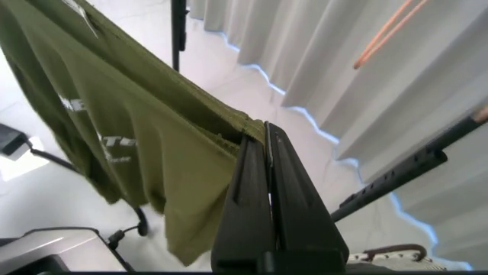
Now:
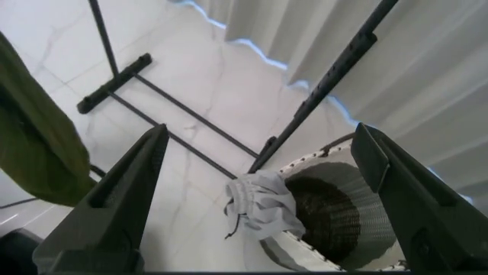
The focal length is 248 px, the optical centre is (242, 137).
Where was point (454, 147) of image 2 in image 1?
out of view
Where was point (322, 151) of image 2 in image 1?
[365, 255]
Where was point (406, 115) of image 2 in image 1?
[474, 225]
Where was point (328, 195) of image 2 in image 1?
out of view
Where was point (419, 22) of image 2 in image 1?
out of view
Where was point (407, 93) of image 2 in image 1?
[476, 200]
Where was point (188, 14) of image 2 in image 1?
[252, 76]
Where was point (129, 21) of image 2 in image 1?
[199, 75]
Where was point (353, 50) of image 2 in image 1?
[417, 163]
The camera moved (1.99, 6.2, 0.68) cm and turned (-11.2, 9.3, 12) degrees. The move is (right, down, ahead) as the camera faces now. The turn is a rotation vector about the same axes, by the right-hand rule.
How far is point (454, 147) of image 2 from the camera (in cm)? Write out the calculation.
Same point in image 1: out of view, so can't triangulate
Depth ≈ 110.9 cm
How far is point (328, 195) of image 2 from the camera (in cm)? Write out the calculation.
Same point in image 1: out of view, so can't triangulate
Depth ≈ 98.0 cm
